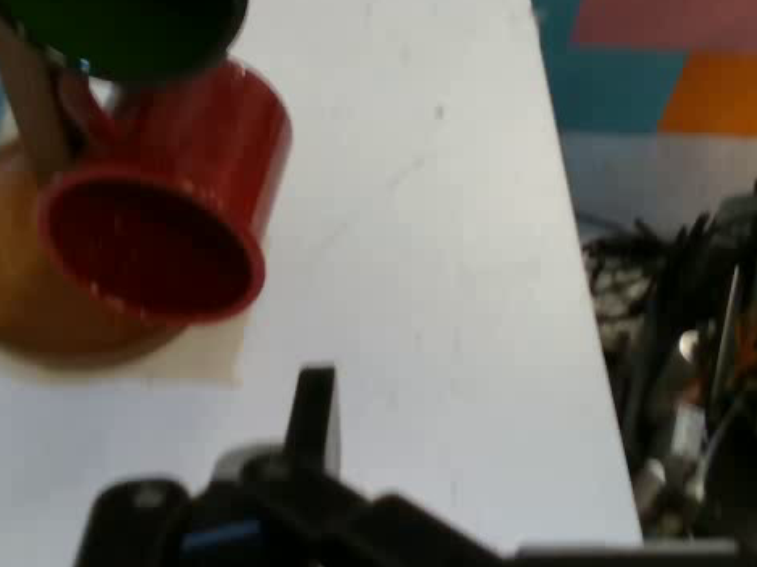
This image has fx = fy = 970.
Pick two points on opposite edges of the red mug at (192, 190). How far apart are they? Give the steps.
Physical size ≈ 8.7 cm
Edges: (66, 171), (271, 203)
Apparent size = √((271 − 66)² + (203 − 171)²) = 207 px
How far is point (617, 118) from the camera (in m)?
1.34
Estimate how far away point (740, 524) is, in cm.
86.2
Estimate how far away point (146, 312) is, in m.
0.46
